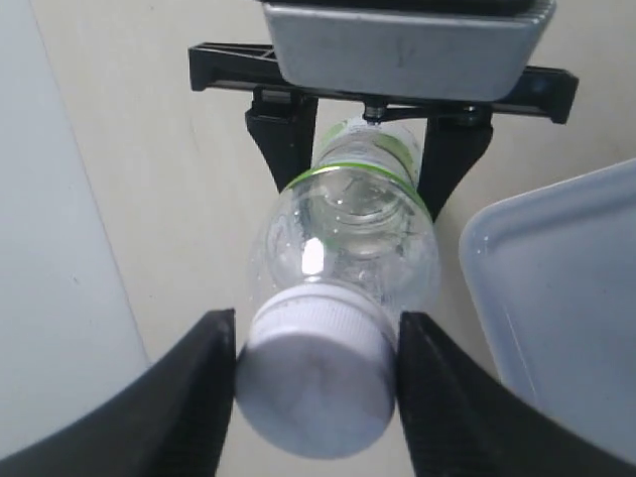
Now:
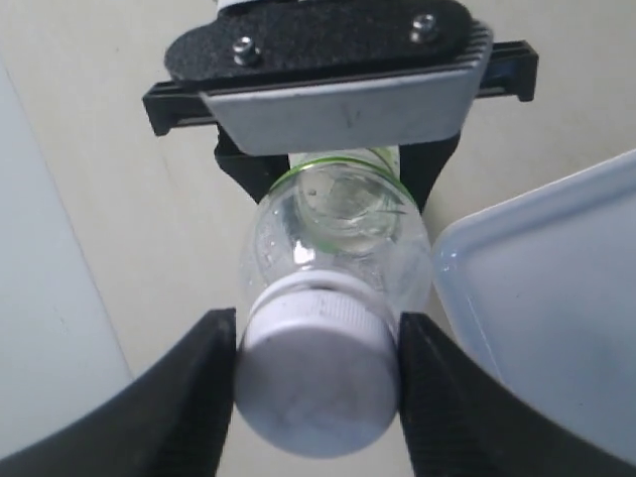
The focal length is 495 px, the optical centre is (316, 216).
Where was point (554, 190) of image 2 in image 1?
[597, 178]
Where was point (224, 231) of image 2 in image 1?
[246, 203]
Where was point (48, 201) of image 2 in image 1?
[70, 162]
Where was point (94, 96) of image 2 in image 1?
[123, 59]
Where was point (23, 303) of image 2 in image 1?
[37, 263]
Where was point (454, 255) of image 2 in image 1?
[486, 239]
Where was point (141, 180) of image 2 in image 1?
[166, 146]
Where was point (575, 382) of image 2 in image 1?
[602, 377]
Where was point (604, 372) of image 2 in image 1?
[634, 368]
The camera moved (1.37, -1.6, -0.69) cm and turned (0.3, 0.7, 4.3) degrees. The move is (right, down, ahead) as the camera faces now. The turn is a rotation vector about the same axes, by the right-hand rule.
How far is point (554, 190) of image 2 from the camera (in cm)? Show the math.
Match in image 1: (597, 178)
Lens distortion: small
Without the rotation = (597, 178) rotated by (-0.3, -0.7, -4.3) degrees = (585, 160)
Disparity in x = 585 - 554 = 31 px
Pixels from centre = 585 - 316 = 269 px
Depth = (focal length × move right - pixels from centre × move ahead) / disparity = (495 × 1.37 - 269 × (-0.69)) / 31 = (678.15 - (-185.61)) / 31 = 863.76 / 31 = 27.9 cm
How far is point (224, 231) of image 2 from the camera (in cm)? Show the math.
Match in image 1: (246, 203)
Lens distortion: small
Without the rotation = (246, 203) rotated by (-0.3, -0.7, -4.3) degrees = (239, 211)
Disparity in y = 211 - 231 = -20 px
Pixels from centre = 211 - 216 = -5 px
Depth = (focal length × move down - pixels from centre × move ahead) / disparity = (495 × (-1.6) - (-5) × (-0.69)) / (-20) = (-792 - 3.45) / (-20) = -795.45 / (-20) = 39.8 cm
